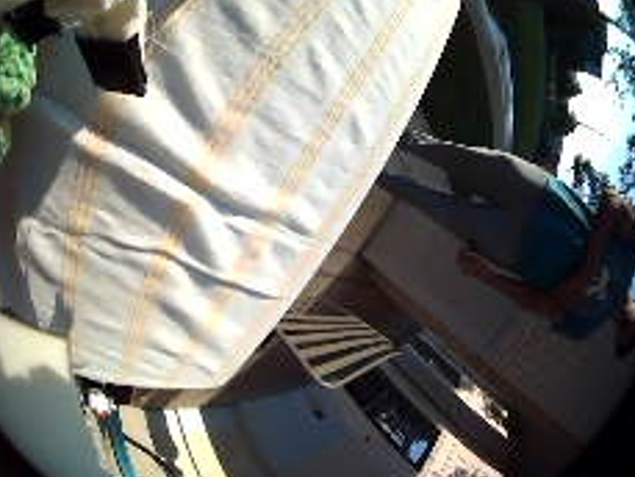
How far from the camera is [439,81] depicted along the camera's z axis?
1246mm

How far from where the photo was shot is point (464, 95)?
1.580m

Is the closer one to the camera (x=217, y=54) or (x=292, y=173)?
(x=217, y=54)

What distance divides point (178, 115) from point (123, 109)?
0.106 feet

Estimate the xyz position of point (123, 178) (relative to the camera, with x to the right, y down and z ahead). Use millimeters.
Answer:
(-111, -27, 86)

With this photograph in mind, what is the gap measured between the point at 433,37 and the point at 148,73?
28.9 centimetres

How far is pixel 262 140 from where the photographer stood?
0.399ft

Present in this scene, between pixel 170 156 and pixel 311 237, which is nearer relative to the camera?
pixel 170 156

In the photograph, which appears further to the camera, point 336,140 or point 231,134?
point 336,140

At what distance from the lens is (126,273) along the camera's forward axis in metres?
0.117

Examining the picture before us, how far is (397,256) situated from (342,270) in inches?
17.50

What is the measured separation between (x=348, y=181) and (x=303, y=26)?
0.441ft

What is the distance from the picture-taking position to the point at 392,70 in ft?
0.483

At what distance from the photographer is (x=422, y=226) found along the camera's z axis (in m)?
1.473

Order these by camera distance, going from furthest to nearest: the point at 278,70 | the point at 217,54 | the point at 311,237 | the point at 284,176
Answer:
the point at 311,237 → the point at 284,176 → the point at 278,70 → the point at 217,54

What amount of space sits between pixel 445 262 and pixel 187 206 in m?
1.539

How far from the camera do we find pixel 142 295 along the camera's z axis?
0.133 metres

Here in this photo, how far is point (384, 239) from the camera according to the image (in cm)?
165.7

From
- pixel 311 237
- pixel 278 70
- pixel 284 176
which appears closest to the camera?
pixel 278 70

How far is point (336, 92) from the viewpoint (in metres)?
0.131

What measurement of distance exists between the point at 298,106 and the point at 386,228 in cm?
163.6

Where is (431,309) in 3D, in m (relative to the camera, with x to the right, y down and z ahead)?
(0.751, 0.500, 1.318)

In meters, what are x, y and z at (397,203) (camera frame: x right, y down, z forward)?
(0.653, -0.255, 1.630)
